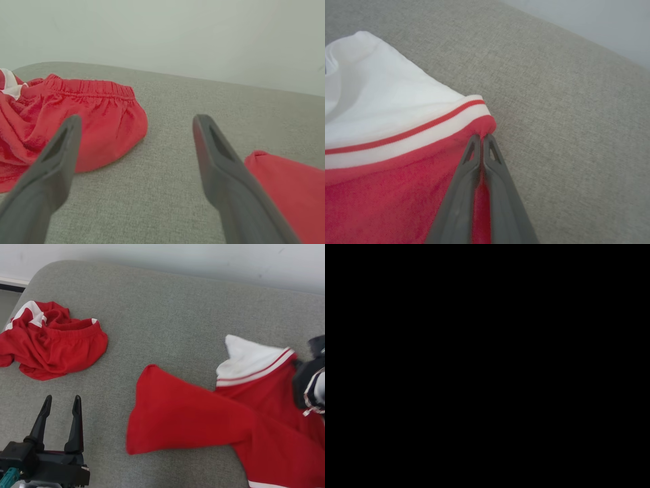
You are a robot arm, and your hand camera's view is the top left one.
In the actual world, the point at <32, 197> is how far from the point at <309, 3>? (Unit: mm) Roughly 623 mm in a straight line.
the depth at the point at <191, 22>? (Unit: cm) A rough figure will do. The camera is 58 cm from the point at <191, 22>.
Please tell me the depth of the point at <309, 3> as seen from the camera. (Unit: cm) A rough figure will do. Its depth is about 55 cm.
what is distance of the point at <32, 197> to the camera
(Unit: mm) Roughly 71 mm from the viewpoint.
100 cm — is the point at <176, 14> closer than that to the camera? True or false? true
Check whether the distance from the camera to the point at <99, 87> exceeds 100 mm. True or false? true
